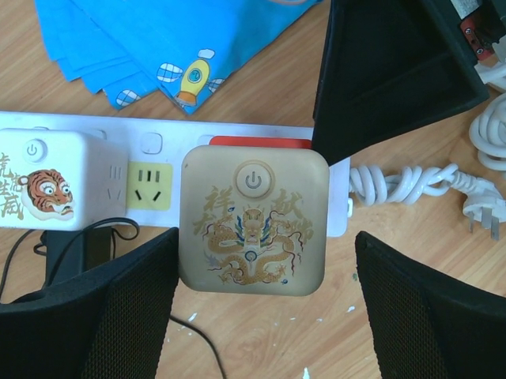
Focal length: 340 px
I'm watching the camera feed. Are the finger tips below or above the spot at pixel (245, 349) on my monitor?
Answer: Above.
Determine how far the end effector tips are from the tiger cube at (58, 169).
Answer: ~125 mm.
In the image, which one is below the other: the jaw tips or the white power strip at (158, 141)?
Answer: The jaw tips.
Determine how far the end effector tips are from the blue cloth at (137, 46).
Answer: ~207 mm.
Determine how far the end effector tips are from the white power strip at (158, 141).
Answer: ~138 mm.
